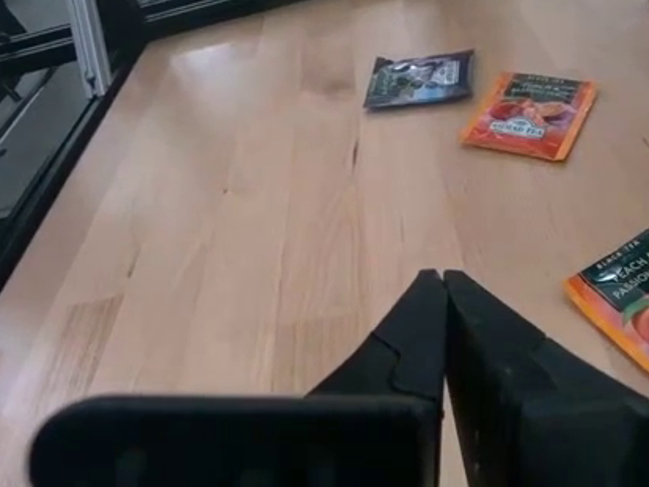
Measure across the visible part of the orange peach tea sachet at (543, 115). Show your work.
True size ≈ 6.4 cm
Edge pixels: (481, 104), (581, 123)
Size in pixels = √((581 − 481)² + (123 − 104)²) = 102 px
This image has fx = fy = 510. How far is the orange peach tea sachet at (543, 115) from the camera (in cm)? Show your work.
Distance = focal length × true size / size in pixels = 510 × 6.4 / 102 = 32.0 cm
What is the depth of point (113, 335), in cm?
26.2
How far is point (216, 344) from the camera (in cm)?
24.4
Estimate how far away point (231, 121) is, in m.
0.39
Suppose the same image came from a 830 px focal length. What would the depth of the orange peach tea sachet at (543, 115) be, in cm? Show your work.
Distance = focal length × true size / size in pixels = 830 × 6.4 / 102 = 52.1 cm
